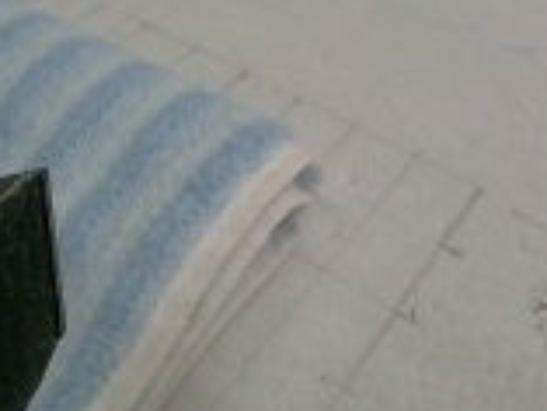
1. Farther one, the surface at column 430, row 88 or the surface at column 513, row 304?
surface at column 430, row 88
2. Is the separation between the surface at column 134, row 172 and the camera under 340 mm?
Yes.
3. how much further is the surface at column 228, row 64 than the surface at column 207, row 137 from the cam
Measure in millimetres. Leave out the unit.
46
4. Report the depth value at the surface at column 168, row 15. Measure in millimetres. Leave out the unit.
247
